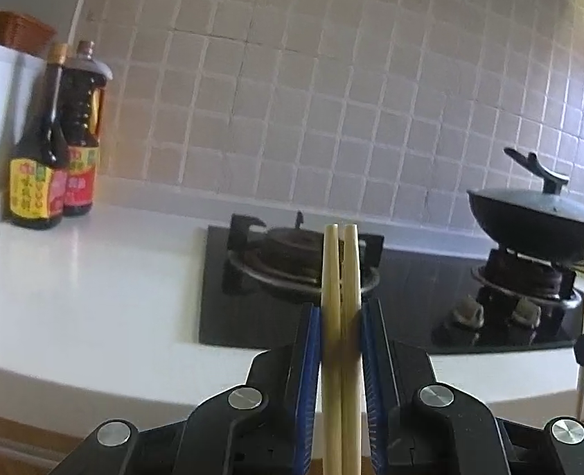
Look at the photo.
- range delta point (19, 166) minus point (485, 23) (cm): -31.6
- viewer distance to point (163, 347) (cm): 34.4
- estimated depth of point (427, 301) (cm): 56.4
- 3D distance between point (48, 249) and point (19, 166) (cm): 13.8
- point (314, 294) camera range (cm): 51.7
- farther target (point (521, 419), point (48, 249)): point (48, 249)
